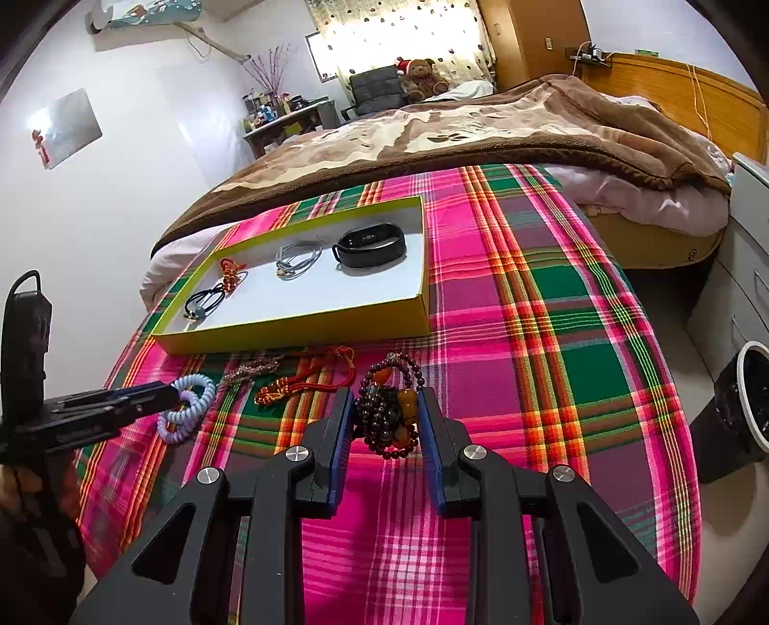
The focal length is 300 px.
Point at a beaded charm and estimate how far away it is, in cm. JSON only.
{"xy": [385, 411], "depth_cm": 11.0}
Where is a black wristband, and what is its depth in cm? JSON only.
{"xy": [356, 250], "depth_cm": 25.1}
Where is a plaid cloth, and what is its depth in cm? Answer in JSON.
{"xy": [540, 350], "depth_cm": 15.7}
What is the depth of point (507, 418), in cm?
13.8
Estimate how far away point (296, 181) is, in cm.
58.8
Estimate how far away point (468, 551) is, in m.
0.097
